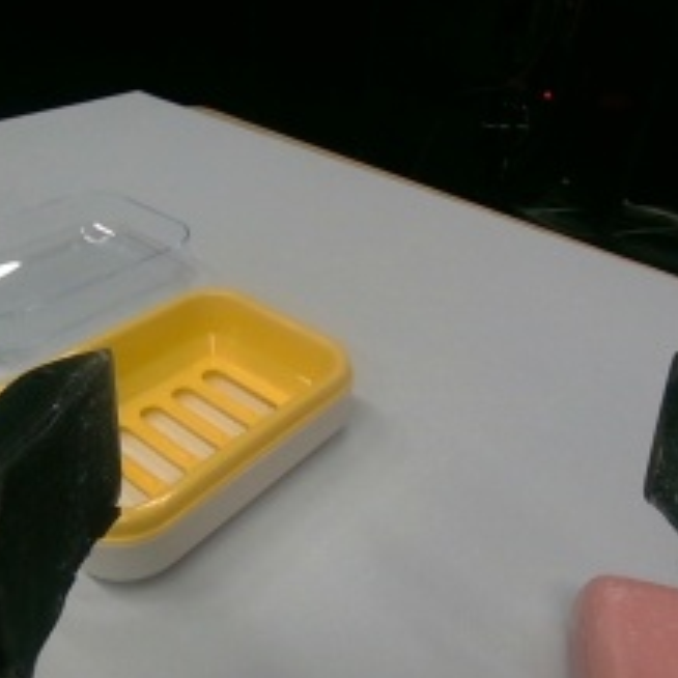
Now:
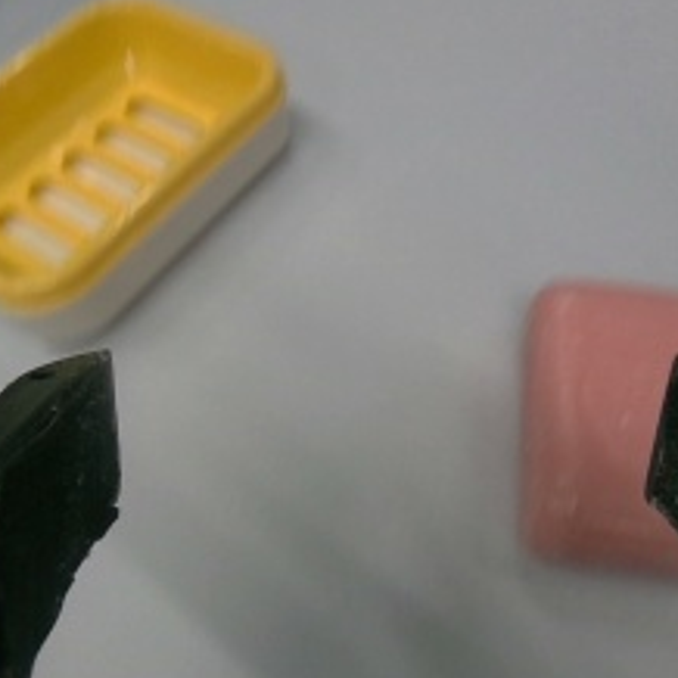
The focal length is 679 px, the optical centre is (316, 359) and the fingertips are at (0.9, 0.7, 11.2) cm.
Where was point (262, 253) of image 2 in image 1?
[317, 522]
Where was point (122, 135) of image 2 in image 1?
[195, 401]
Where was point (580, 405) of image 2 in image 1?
out of view
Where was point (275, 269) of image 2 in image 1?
[329, 537]
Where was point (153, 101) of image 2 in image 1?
[228, 375]
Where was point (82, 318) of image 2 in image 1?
[145, 560]
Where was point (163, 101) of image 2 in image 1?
[235, 378]
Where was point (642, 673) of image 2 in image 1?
out of view
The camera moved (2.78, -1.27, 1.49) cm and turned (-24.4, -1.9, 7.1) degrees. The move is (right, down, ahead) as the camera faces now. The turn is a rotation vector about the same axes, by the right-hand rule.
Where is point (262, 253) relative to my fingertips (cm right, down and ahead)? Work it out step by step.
Same point in image 1: (317, 522)
Lens distortion: small
With the camera's turn undone = (317, 522) rotated by (24.4, 1.9, -7.1) degrees = (342, 226)
Shift in x = 342 - 262 = 80 px
Pixels from centre = 342 - 316 = 26 px
Depth = (focal length * move right - pixels from centre * move ahead) / shift = (679 * 2.78 - 26 * 1.49) / 80 = (1887.62 - 38.74) / 80 = 1848.88 / 80 = 23.1 cm
Right of the camera = (x - centre x) * depth / focal length = (262 - 316) * 23.1 / 679 = -1.8 cm
Down from the camera = (y - centre y) * depth / focal length = (253 - 359) * 23.1 / 679 = -3.6 cm
From the fingertips = (right, down, depth) - fingertips = (-1.8, -3.6, 23.1) - (0.9, 0.7, 11.2) = (-2.7, -4.3, 11.9) cm
Between the fingers? no
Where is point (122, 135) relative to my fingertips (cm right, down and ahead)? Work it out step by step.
Same point in image 1: (195, 401)
Lens distortion: small
With the camera's turn undone = (195, 401) rotated by (24.4, 1.9, -7.1) degrees = (199, 116)
Shift in x = 199 - 122 = 77 px
Pixels from centre = 199 - 316 = -117 px
Depth = (focal length * move right - pixels from centre * move ahead) / shift = (679 * 2.78 - (-117) * 1.49) / 77 = (1887.62 - (-174.33)) / 77 = 2061.95 / 77 = 26.8 cm
Right of the camera = (x - centre x) * depth / focal length = (122 - 316) * 26.8 / 679 = -7.7 cm
Down from the camera = (y - centre y) * depth / focal length = (135 - 359) * 26.8 / 679 = -8.8 cm
From the fingertips = (right, down, depth) - fingertips = (-7.7, -8.8, 26.8) - (0.9, 0.7, 11.2) = (-8.6, -9.5, 15.6) cm
Between the fingers? no
